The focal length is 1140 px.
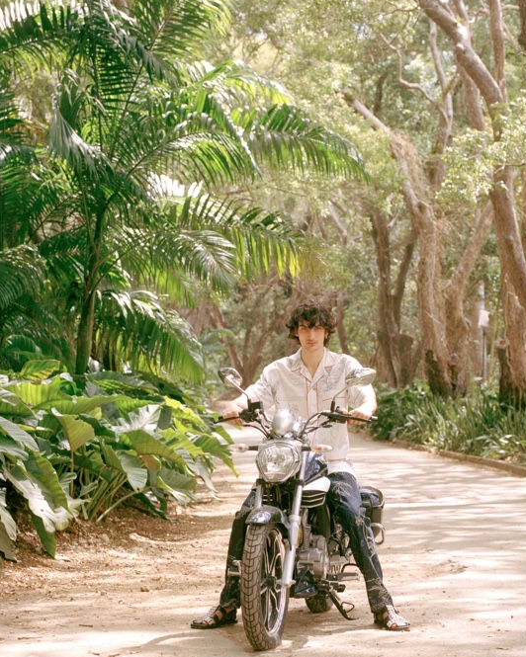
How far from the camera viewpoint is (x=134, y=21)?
38.9 ft

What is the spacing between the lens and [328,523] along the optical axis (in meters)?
6.41

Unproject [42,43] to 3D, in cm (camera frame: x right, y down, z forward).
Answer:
(-223, -288, 1167)

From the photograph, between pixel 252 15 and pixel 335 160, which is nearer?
pixel 335 160

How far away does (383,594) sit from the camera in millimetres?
6330

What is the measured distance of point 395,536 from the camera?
1017 cm

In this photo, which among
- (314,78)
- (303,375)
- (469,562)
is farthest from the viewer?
(314,78)

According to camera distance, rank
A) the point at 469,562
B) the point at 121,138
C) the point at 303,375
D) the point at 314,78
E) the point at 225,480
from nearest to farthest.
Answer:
the point at 303,375 < the point at 469,562 < the point at 121,138 < the point at 225,480 < the point at 314,78

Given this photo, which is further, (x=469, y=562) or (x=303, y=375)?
(x=469, y=562)

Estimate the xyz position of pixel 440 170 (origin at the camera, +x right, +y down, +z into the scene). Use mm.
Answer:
(4333, -3862, 27852)

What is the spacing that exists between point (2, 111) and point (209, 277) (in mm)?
2759

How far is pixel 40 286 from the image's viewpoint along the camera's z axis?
36.9ft

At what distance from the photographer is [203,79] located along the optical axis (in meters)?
13.2

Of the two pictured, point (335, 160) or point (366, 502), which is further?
point (335, 160)

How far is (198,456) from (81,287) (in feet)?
7.39

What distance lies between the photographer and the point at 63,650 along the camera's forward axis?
582cm

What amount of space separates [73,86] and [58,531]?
192 inches

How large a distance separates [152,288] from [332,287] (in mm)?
19807

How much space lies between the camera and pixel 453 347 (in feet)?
87.3

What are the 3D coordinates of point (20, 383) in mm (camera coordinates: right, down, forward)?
(-1910, 437, 9069)

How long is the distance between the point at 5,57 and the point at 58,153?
6.78 feet

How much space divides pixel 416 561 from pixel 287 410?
3.09 m

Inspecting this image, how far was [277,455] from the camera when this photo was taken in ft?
19.4
